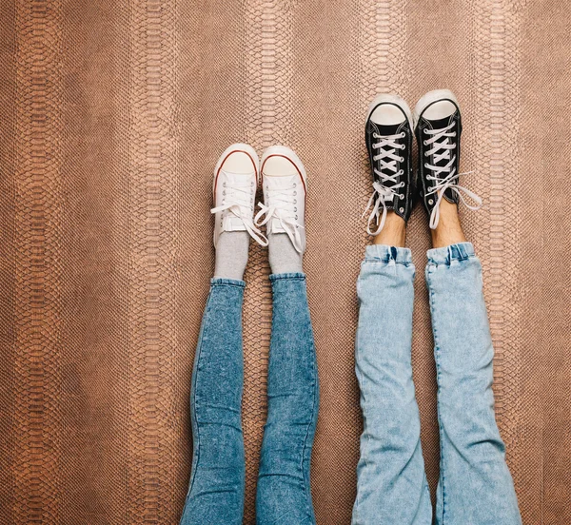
Question: Can you estimate how long the black sneaker at (389, 159) is?
Answer: 0.28m

Question: distance camera the white sneaker at (284, 195)
Answer: 1.48m

Question: Before I go further, how long is the jeans cuff at (450, 253)?
Answer: 0.09m

